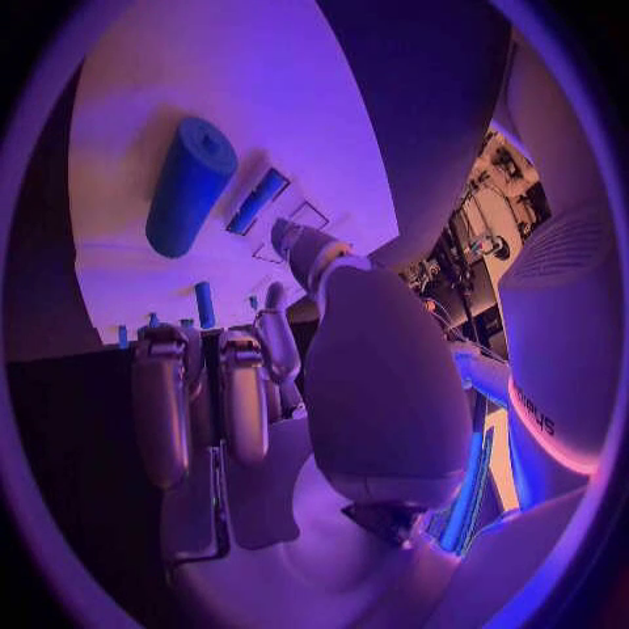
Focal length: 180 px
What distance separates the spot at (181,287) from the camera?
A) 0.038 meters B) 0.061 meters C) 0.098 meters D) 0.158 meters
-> D
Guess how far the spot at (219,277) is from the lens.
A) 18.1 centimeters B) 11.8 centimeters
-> A
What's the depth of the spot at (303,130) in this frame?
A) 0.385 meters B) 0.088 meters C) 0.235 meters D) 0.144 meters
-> B
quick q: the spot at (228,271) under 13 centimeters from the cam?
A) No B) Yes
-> A
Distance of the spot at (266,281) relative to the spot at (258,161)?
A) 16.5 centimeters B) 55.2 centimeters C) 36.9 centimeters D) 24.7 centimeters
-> A
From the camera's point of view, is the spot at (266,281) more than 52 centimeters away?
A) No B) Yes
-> A
